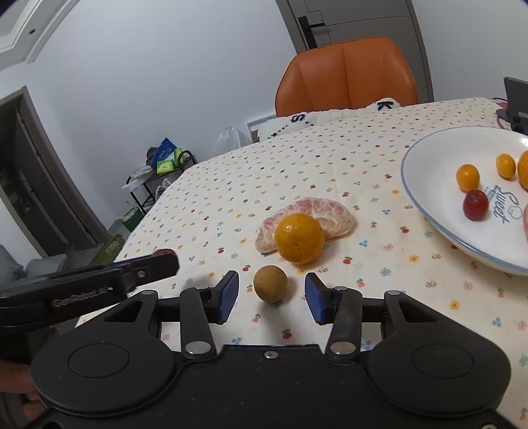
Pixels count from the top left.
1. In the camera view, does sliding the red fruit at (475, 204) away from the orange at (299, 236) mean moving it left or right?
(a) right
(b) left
a
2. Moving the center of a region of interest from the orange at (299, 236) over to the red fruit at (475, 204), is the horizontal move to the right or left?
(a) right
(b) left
a
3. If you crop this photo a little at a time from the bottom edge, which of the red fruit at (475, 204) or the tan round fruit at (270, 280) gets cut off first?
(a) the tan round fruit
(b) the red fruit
a
